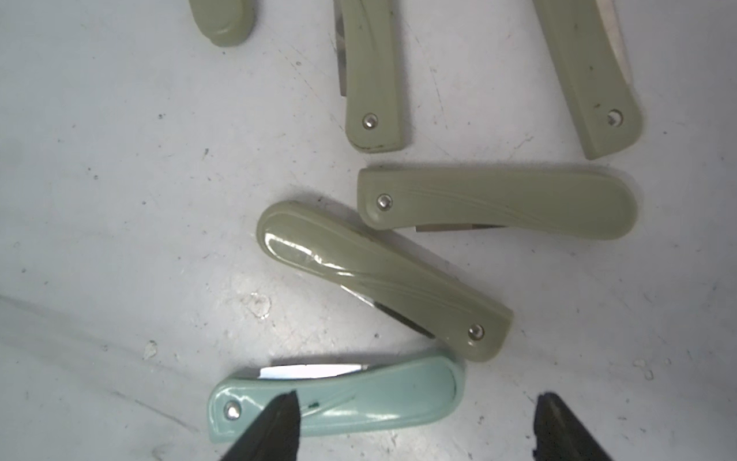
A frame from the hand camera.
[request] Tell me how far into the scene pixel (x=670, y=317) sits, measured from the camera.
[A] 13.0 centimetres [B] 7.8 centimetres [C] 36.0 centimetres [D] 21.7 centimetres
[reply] A
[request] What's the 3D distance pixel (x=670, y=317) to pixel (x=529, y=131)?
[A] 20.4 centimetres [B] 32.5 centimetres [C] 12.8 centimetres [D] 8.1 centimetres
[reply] D
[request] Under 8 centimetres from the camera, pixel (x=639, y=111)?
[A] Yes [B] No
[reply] B
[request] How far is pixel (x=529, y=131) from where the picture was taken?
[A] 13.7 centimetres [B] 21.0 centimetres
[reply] A
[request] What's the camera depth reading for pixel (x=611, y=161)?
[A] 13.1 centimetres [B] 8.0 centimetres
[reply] A
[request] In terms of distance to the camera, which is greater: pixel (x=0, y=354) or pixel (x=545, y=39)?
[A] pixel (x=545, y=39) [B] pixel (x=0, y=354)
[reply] B
